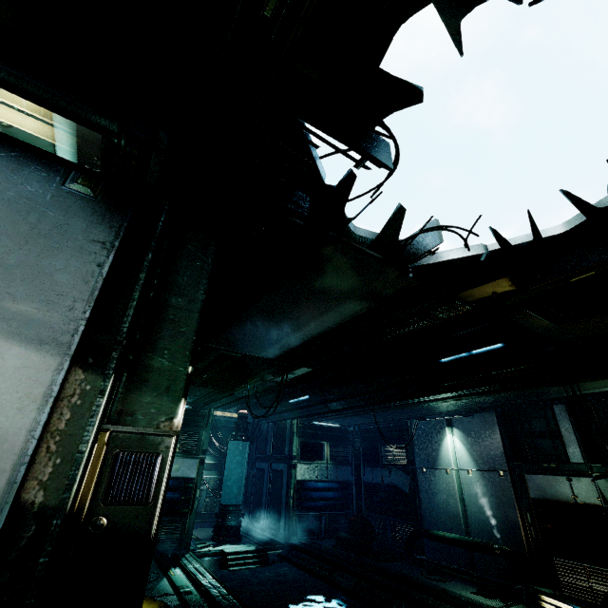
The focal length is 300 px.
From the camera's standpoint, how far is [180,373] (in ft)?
4.71

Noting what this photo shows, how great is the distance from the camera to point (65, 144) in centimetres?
142

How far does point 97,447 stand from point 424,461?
12.6 metres

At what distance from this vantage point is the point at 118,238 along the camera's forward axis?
1.52 metres

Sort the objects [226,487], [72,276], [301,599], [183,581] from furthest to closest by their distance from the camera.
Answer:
1. [226,487]
2. [301,599]
3. [183,581]
4. [72,276]

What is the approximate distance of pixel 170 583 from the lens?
7.15 m

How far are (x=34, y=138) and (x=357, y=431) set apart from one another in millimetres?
15161

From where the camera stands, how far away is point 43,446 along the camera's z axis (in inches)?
43.1

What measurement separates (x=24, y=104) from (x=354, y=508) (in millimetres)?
15431

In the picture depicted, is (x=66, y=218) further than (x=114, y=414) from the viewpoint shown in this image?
Yes

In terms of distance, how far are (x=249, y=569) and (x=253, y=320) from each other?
31.8ft

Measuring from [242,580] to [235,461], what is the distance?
4517 mm

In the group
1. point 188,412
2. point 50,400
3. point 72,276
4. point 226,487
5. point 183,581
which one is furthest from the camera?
point 226,487

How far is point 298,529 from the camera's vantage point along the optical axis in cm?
1188

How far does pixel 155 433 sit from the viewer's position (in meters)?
1.29

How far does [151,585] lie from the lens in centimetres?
699

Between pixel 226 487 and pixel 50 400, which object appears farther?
pixel 226 487

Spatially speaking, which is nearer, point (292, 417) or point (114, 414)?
point (114, 414)

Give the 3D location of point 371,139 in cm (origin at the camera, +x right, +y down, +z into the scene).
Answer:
(45, -109, 201)

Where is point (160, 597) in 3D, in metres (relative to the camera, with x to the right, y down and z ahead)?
(-3.05, 6.21, 6.44)

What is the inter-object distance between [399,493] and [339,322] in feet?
35.7

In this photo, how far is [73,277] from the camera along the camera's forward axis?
4.43ft

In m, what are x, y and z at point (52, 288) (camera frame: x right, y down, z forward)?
(-1.07, -0.07, 1.29)
